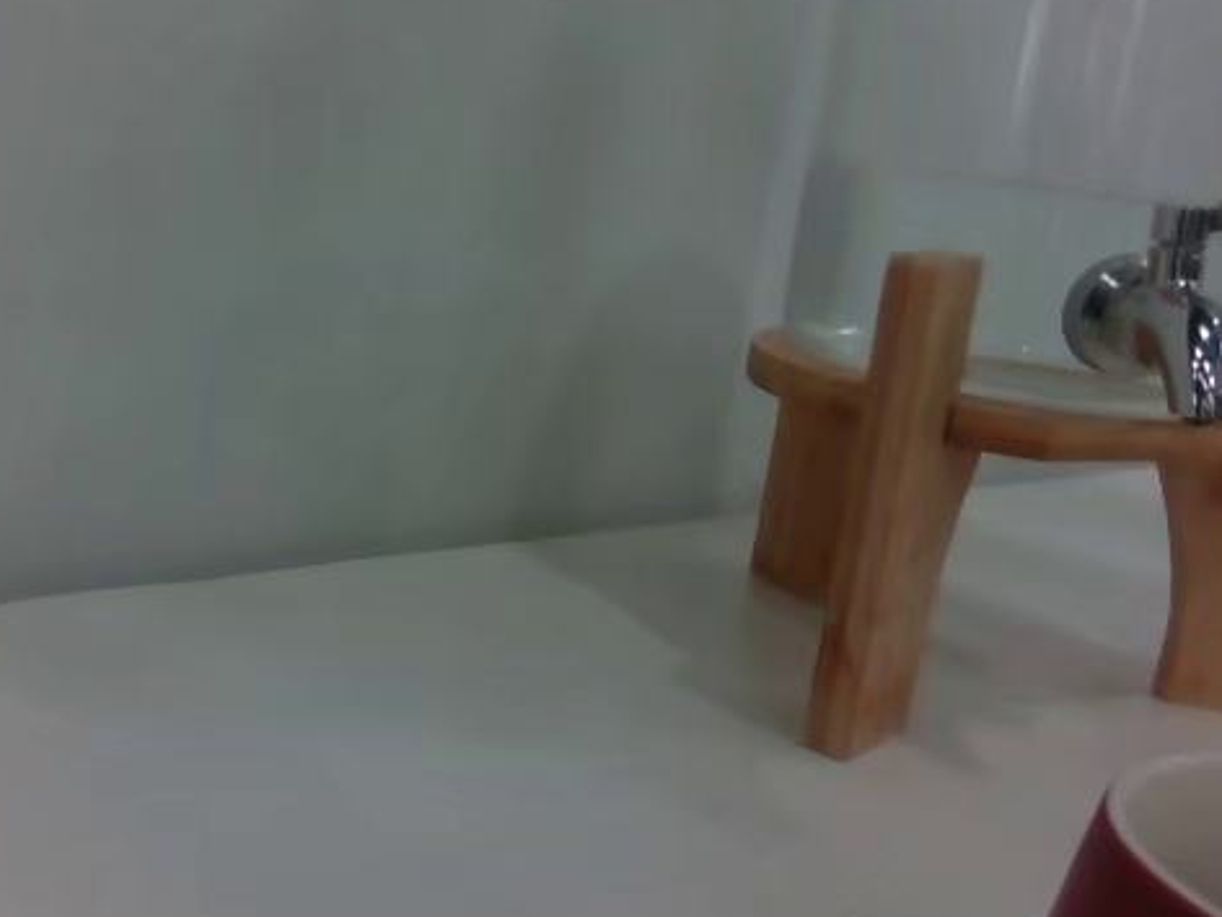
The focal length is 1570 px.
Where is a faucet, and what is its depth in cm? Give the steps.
Location: (1161, 317)
Opposite edges: (1068, 294), (1221, 305)
Apparent size = sqrt((1221 - 1068)^2 + (305 - 294)^2) = 153 px
Physical size: about 4.2 cm
Distance from the camera = focal length * physical size / apparent size = 1570 * 4.2 / 153 = 43.1 cm
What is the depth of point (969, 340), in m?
0.441
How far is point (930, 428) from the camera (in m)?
0.427
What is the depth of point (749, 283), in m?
0.648
